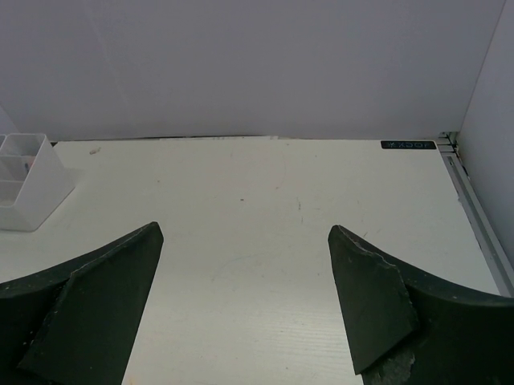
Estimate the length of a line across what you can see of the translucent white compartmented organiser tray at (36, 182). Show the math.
Real span ≈ 18.9 cm
Edge pixels: (37, 134), (37, 227)
Span in pixels = 227 − 134 = 93 px
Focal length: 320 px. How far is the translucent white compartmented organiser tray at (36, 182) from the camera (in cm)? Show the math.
Depth = focal length × real span ÷ span in pixels = 320 × 18.9 ÷ 93 = 65.0 cm
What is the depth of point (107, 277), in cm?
9.7
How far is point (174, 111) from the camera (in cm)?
80.7
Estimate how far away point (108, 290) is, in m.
0.098
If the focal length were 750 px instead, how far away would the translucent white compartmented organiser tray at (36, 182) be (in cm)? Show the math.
Depth = focal length × real span ÷ span in pixels = 750 × 18.9 ÷ 93 = 152.4 cm
